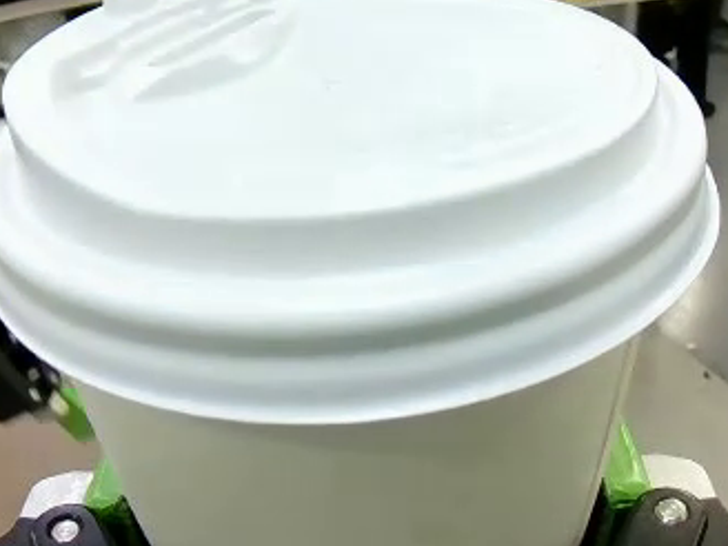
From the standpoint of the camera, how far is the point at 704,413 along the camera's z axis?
187.4cm

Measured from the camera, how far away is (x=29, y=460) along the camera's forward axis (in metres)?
0.624

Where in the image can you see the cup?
[347, 287]

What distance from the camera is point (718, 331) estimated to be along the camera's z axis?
2.181 m

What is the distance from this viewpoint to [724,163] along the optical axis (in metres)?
3.011
